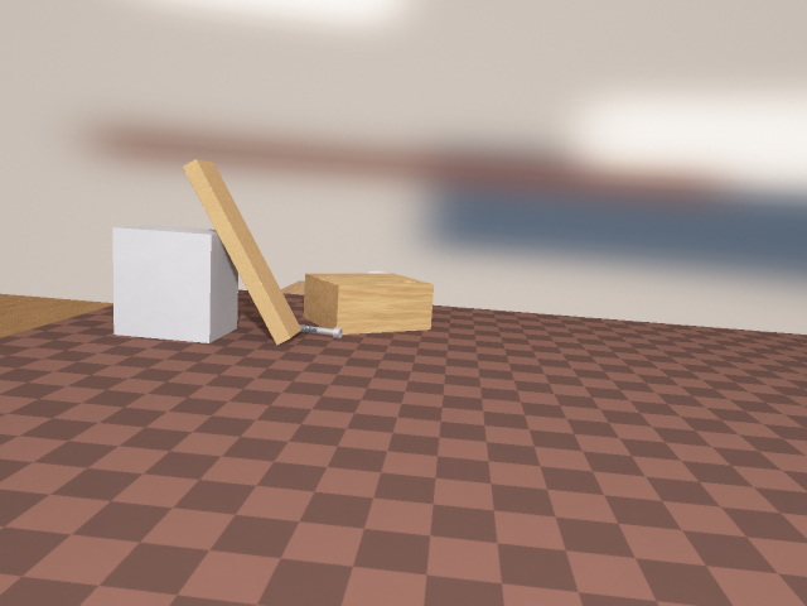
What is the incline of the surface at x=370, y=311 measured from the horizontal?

90 deg

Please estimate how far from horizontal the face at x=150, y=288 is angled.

90 deg

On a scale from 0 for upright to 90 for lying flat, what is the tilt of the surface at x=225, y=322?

0 deg

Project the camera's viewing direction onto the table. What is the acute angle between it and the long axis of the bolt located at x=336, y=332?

74 deg

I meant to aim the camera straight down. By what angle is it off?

81 deg

